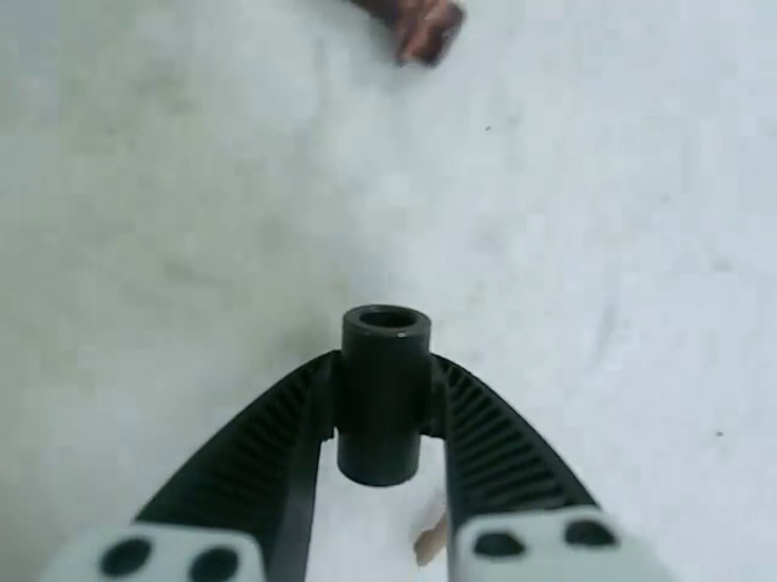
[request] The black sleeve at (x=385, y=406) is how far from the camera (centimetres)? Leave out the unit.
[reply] 11.6
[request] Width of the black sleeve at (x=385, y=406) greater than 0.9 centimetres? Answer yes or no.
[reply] yes
